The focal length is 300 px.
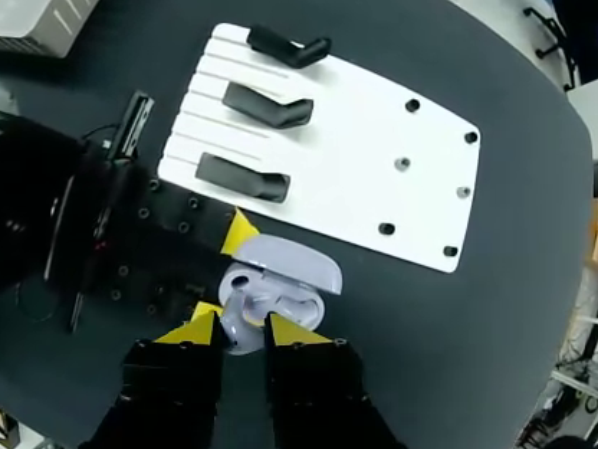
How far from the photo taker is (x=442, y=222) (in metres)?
0.279

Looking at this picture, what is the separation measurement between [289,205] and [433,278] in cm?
16.8

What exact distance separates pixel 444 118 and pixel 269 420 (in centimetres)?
35.3

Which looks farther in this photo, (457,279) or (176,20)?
(457,279)

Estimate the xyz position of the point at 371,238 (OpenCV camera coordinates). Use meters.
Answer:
(0.065, 0.013, 0.264)

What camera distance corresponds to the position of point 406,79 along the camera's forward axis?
0.277 metres

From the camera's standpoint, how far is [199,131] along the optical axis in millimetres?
232

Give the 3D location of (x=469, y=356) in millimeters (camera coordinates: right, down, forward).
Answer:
(216, 162, 308)

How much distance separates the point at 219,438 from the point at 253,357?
0.111 metres

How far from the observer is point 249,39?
0.700 ft

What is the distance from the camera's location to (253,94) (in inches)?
8.45

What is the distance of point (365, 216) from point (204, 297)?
6.59 inches

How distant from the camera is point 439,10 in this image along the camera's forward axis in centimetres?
29.0

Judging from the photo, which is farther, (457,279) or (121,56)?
(457,279)

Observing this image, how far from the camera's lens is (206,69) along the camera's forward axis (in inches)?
9.07

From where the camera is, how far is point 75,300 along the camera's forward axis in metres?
0.125

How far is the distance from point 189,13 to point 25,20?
16.3 cm

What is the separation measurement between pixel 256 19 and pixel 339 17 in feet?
0.290

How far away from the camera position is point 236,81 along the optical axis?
236 millimetres

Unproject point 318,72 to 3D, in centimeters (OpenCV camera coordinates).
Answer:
(2.2, -13.5, 25.0)

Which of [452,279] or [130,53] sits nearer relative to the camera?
[130,53]
